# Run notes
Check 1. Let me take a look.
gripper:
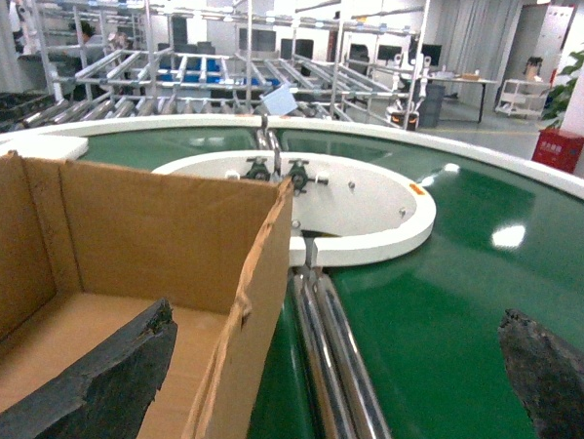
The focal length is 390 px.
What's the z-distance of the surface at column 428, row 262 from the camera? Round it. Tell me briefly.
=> Approximately 0.71 meters.
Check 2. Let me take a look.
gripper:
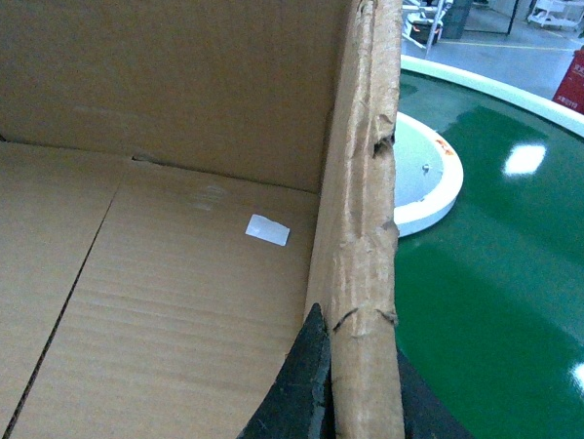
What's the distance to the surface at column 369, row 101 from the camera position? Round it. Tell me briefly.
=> Close to 0.09 meters.
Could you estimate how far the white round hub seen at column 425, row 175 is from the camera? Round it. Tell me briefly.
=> Depth: 0.91 meters.
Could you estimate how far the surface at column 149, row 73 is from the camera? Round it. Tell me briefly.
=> Estimated at 0.23 meters.
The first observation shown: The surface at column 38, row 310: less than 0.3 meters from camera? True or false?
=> false
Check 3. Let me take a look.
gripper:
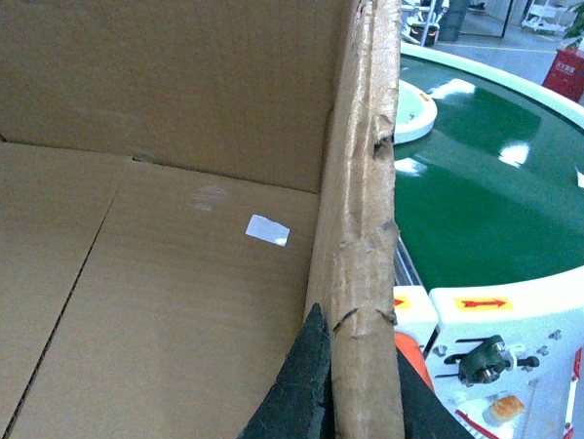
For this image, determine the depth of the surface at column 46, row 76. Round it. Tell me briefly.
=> Close to 0.25 meters.
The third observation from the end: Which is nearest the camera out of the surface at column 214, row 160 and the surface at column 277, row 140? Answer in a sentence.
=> Pretty sure it's the surface at column 214, row 160.
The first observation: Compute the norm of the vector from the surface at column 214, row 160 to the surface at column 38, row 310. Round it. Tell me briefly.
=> About 0.64 meters, straight-line.
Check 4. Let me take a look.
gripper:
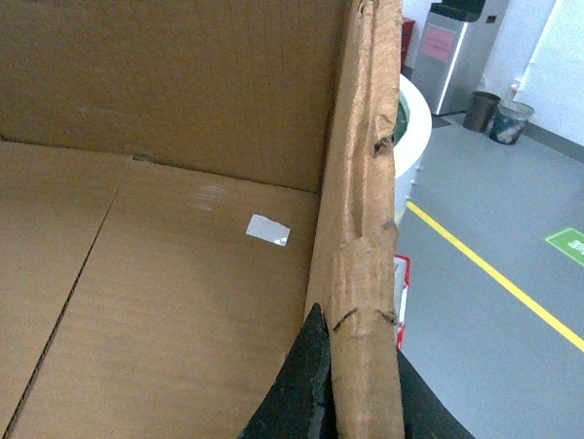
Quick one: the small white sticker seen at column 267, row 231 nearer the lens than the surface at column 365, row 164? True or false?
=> false
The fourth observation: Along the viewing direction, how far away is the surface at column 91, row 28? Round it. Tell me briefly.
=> 0.21 meters.
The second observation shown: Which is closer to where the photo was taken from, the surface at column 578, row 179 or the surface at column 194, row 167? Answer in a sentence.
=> The nearer one is the surface at column 194, row 167.
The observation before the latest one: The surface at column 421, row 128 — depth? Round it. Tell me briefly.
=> 1.02 meters, roughly.
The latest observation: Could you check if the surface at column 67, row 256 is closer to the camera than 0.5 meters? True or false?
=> true
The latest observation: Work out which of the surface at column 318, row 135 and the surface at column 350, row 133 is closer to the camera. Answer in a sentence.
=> The surface at column 350, row 133 is in front.
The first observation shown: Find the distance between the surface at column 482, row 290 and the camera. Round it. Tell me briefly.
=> Maybe 0.64 meters.
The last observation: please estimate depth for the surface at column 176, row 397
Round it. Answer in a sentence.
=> It's about 0.23 meters away.
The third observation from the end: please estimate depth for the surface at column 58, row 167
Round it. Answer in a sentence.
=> The surface at column 58, row 167 sits about 0.31 meters away.
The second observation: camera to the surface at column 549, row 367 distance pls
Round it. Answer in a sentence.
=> I'd say 0.48 meters.
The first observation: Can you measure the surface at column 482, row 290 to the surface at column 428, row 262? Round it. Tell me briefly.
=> roughly 0.10 meters
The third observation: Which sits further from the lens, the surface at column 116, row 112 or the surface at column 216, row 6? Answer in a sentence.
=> The surface at column 116, row 112 lies farther out.
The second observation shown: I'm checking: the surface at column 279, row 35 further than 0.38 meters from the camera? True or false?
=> false
